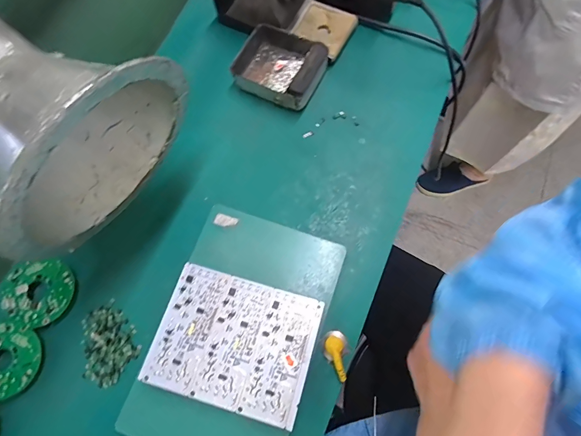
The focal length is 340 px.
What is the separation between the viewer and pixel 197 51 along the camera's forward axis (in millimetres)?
426

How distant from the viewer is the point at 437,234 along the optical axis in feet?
3.50

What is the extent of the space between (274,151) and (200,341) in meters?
0.21

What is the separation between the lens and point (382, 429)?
0.45 metres

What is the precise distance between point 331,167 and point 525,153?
66.1cm

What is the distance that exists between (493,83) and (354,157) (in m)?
0.49

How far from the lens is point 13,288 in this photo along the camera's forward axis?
332 millimetres

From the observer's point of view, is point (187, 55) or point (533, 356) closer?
point (533, 356)

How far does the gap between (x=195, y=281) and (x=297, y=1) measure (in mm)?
322

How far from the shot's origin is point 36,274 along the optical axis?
338 mm

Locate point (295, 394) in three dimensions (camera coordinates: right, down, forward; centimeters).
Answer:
(0.4, 14.6, 28.6)

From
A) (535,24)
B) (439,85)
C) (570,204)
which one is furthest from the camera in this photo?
(535,24)

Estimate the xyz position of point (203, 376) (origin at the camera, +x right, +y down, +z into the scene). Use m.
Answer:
(-0.073, 0.134, 0.294)

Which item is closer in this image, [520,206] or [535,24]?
[535,24]

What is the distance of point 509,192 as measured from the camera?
3.396ft

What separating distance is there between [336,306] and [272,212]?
11.7cm

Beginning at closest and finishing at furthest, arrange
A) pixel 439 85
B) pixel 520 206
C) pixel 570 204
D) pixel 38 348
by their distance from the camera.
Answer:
pixel 570 204, pixel 38 348, pixel 439 85, pixel 520 206

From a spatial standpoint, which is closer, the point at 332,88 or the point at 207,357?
the point at 207,357

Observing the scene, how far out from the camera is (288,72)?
15.85 inches

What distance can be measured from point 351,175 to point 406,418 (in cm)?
33.6

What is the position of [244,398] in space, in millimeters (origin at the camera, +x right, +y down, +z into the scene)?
(-38, 150, 286)

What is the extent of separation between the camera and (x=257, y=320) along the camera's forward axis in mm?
309

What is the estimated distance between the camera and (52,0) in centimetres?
47.9
